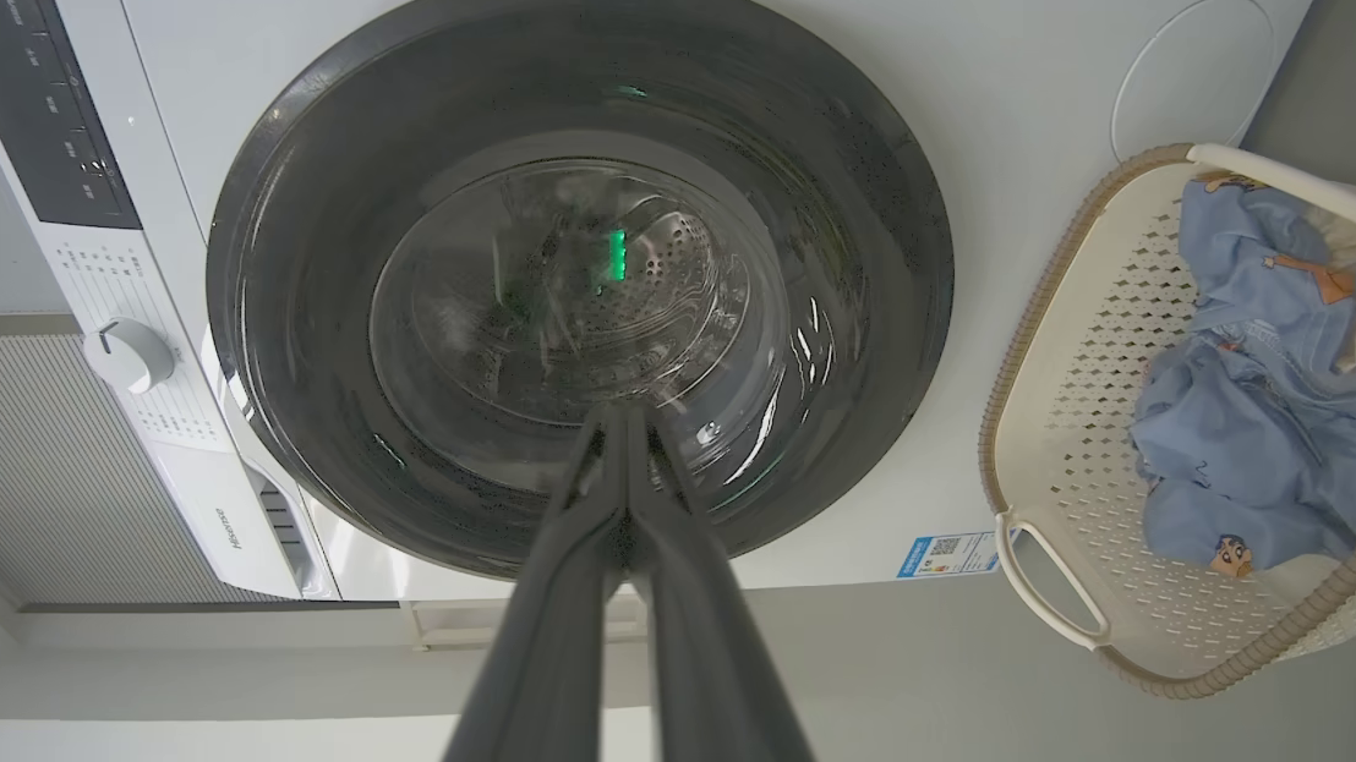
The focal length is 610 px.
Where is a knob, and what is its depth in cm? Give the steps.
Pixel: (127, 351)
Edge pixels: (99, 327), (162, 383)
Apparent span = sqrt((162 - 99)^2 + (383 - 327)^2) = 84 px
Physical span ≈ 5.4 cm
Depth = focal length * physical span / apparent span = 610 * 5.4 / 84 = 39.2 cm
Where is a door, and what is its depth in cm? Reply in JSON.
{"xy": [340, 250], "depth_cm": 36.3}
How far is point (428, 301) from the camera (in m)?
0.43
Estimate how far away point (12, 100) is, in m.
0.32
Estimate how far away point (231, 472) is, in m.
0.49
